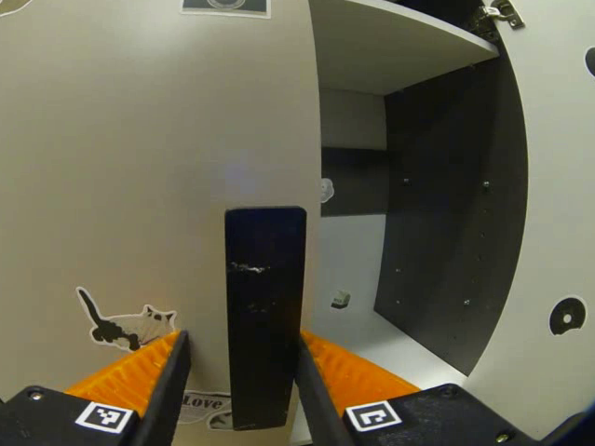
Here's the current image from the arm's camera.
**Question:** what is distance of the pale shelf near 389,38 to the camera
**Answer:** Around 9 inches.

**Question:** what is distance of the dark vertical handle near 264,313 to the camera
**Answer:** Around 4 inches.

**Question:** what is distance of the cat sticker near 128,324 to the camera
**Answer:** Around 5 inches.

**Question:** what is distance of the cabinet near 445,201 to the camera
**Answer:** Around 14 inches.

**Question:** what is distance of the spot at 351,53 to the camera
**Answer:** Around 10 inches.

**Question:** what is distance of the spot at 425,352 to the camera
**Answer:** Around 15 inches.

